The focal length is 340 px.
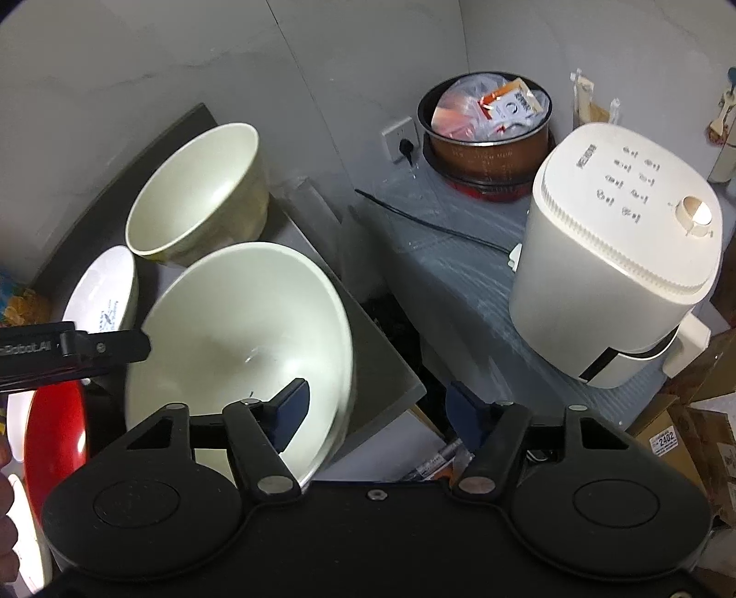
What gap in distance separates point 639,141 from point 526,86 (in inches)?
10.26

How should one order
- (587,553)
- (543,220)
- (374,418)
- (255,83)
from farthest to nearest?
(255,83)
(543,220)
(374,418)
(587,553)

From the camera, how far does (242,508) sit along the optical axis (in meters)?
0.05

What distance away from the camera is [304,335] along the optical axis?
0.19 m

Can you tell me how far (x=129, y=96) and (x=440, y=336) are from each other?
0.65m

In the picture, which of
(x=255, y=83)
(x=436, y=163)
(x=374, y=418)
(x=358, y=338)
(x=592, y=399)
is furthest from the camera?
(x=436, y=163)

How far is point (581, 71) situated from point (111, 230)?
2.747 feet

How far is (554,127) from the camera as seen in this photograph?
0.51 meters

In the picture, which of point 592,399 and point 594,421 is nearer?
point 594,421

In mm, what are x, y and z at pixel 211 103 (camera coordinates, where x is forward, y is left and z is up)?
(423, 263, 315)

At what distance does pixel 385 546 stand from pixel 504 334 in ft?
1.46

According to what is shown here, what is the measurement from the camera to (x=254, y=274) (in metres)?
0.19

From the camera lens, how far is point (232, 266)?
0.628 feet

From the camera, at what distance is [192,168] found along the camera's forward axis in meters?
0.30

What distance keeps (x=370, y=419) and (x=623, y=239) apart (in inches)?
8.96

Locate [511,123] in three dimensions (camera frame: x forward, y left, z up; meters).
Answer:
(0.443, -0.206, 0.276)

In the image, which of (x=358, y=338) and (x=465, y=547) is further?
(x=358, y=338)

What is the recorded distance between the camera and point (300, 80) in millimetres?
485

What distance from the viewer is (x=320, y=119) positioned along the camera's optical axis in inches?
22.30

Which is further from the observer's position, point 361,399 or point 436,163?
point 436,163

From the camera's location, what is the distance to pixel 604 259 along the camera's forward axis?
0.705 ft

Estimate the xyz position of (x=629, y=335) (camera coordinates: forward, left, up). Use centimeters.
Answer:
(25.3, -23.4, -2.9)

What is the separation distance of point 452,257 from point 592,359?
27.1 cm
